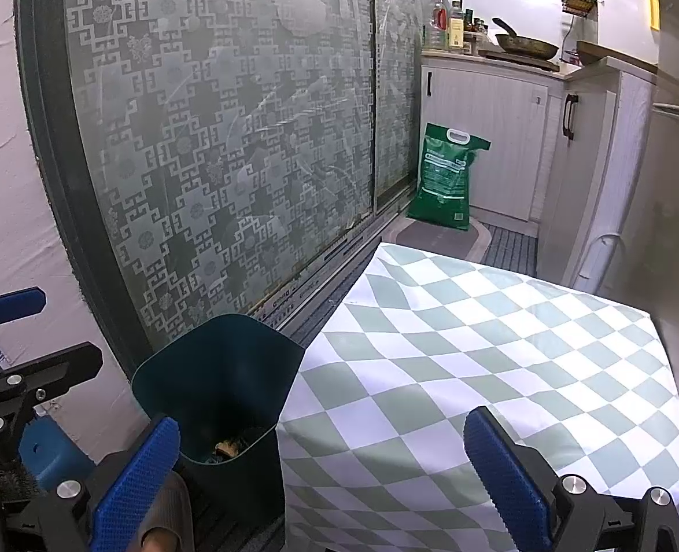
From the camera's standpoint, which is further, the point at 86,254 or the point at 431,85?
the point at 431,85

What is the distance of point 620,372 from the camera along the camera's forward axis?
8.49 inches

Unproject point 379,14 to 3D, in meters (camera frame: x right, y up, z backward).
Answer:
(0.139, 0.836, -0.900)

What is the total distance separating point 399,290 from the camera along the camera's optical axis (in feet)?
1.002

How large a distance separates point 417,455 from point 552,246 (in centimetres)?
88.0

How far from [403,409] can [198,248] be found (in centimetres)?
50.0

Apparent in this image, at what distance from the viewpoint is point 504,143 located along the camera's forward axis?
1280 millimetres

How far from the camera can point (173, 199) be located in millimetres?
515

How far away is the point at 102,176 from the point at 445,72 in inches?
52.94

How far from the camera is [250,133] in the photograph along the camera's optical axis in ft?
2.045

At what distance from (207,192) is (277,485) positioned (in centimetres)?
48.8

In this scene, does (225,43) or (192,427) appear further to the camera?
(192,427)

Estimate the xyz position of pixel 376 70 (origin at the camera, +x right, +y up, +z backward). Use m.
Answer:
(0.122, 0.647, -0.980)

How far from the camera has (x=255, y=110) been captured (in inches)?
24.13

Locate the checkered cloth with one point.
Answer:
[483,382]

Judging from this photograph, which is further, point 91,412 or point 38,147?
point 91,412

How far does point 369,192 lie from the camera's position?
3.878 ft

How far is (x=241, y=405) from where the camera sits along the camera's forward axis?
2.073ft
